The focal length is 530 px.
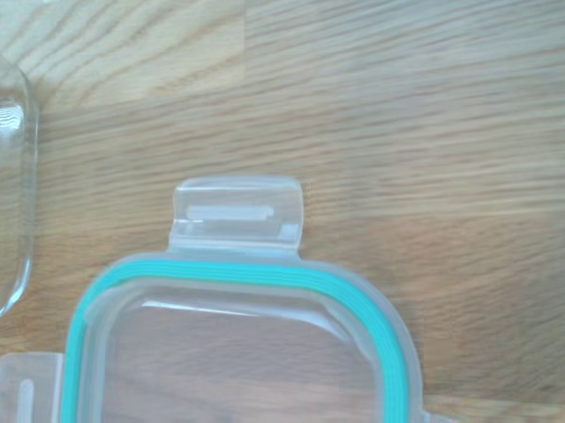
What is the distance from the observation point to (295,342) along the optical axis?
168 millimetres

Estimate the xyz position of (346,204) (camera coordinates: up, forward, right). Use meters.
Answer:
(0.003, 0.167, 0.018)

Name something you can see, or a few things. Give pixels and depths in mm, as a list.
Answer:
- lid (239, 345): 176 mm

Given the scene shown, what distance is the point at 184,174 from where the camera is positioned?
0.192 metres

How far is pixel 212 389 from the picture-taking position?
17.8 centimetres

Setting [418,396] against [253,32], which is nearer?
[418,396]

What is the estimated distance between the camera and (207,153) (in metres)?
0.189

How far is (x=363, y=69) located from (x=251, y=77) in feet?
0.132

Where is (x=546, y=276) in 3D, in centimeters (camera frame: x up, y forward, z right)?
(-1.6, 14.3, 6.8)

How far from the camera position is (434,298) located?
0.153 meters

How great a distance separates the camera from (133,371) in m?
0.191

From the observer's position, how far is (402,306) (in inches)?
6.17

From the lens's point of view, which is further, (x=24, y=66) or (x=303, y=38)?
(x=24, y=66)

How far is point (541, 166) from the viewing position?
14.6 centimetres

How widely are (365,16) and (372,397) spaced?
0.119m

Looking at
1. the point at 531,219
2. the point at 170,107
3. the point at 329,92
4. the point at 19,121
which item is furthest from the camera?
the point at 19,121

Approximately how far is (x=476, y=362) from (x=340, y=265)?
47 mm

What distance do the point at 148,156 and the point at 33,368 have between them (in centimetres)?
9.6
